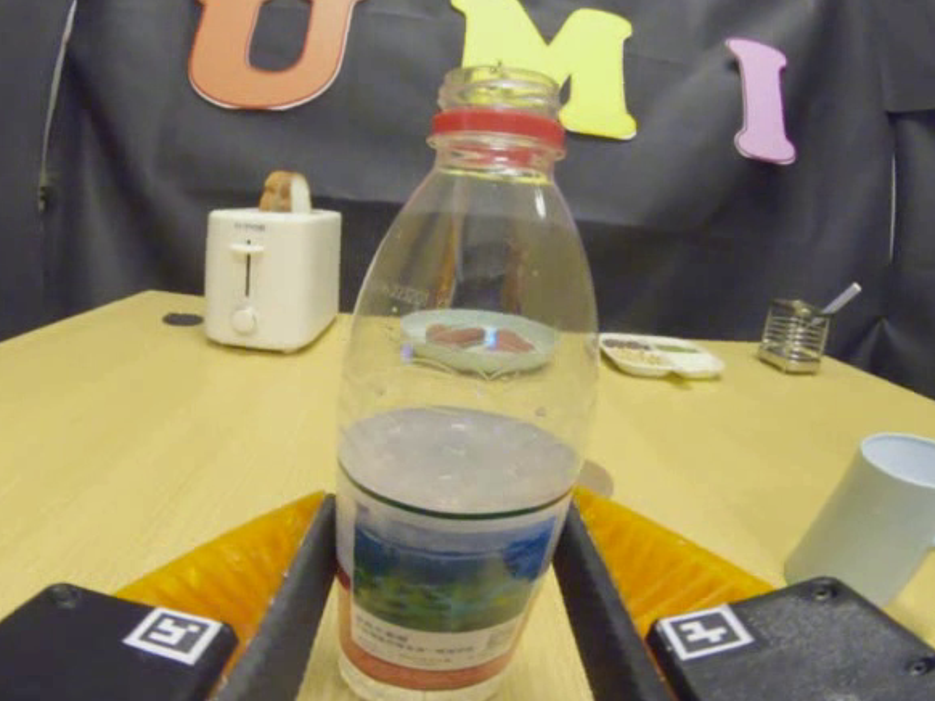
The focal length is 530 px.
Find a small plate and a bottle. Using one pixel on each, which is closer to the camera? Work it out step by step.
Small plate: pixel (661, 354), depth ≈ 63.0 cm
Bottle: pixel (465, 452), depth ≈ 10.4 cm
Compare the depths: 10.4 < 63.0
Answer: bottle
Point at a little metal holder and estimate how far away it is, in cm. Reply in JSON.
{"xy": [794, 335], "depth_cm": 62.3}
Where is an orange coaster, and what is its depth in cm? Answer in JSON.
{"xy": [235, 574], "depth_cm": 9.8}
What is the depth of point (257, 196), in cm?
77.0
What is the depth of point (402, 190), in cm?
79.4
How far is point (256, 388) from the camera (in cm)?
43.0
